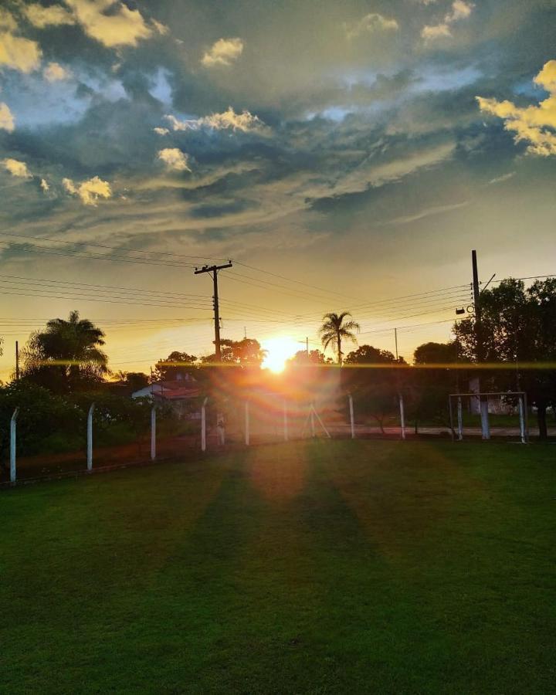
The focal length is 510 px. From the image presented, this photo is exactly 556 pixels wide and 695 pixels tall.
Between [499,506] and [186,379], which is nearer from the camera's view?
[499,506]

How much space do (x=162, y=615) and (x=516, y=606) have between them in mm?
3755

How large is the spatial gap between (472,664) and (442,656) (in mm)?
253

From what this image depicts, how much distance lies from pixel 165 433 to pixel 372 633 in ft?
103

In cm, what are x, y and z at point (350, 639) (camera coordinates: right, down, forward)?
(68, 274, 482)

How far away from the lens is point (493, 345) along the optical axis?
84.9ft

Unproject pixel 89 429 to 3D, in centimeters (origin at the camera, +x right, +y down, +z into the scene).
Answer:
(-607, 265, 1652)

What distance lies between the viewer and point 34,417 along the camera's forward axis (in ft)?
54.2

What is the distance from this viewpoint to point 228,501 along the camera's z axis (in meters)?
11.6

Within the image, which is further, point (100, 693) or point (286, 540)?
point (286, 540)

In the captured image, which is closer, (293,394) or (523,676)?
(523,676)

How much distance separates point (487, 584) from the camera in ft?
20.0

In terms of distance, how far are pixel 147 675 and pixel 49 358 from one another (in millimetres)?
40607

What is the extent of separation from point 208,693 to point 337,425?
1590 inches

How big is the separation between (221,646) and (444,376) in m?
37.9

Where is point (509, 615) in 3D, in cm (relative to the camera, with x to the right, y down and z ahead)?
(237, 274, 525)

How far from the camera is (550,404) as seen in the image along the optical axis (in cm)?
2473

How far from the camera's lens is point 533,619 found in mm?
5125

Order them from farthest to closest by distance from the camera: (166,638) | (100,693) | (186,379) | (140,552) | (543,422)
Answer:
1. (186,379)
2. (543,422)
3. (140,552)
4. (166,638)
5. (100,693)

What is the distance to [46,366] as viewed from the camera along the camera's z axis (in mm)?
40500

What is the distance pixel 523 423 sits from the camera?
21.9 m

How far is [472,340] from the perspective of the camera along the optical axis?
88.6ft

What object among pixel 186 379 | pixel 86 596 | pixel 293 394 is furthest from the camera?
pixel 186 379
